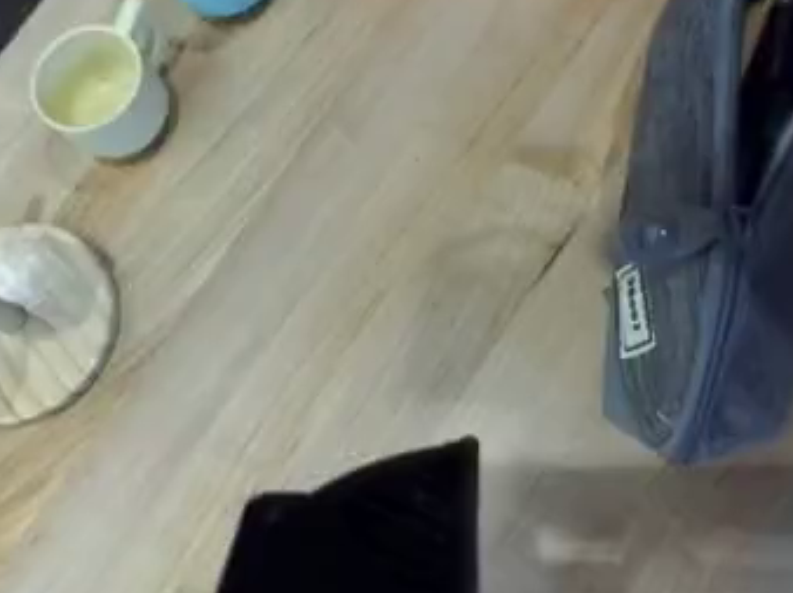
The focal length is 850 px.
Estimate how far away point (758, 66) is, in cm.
35.5
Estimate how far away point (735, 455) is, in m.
0.361
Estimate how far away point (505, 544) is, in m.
0.366
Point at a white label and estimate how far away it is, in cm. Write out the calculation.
Location: (636, 331)
Edges: (631, 265), (638, 354)
Size in the image = √((638 - 631)² + (354 - 265)²) = 89 px
True size ≈ 3.6 cm
Depth = focal length · true size / size in the image = 850 · 3.6 / 89 = 34.4 cm
